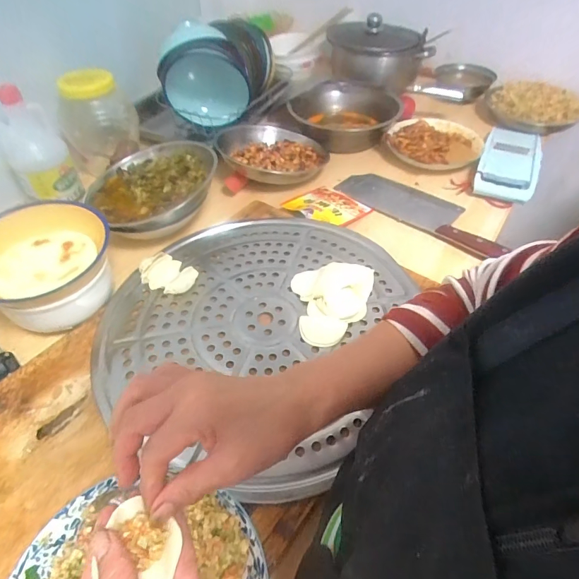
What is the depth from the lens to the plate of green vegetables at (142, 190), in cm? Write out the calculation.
Edge pixels: (87, 191), (208, 191)
Actual span parallel to the image plane ≈ 20.4 cm
Apparent span = 208 - 87 = 121 px
Focal length ≈ 400 px
Depth = focal length × actual span / apparent span = 400 × 20.4 / 121 = 67.4 cm
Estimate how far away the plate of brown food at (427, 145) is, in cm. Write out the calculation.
Edge pixels: (384, 134), (480, 156)
Actual span parallel to the image plane ≈ 20.3 cm
Apparent span = √((480 - 384)² + (156 - 134)²) = 98 px
Depth = focal length × actual span / apparent span = 400 × 20.3 / 98 = 82.9 cm
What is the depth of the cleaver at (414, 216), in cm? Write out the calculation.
Edge pixels: (348, 177), (508, 251)
Actual span parallel to the image plane ≈ 31.3 cm
Apparent span = √((508 - 348)² + (251 - 177)²) = 176 px
Depth = focal length × actual span / apparent span = 400 × 31.3 / 176 = 71.1 cm
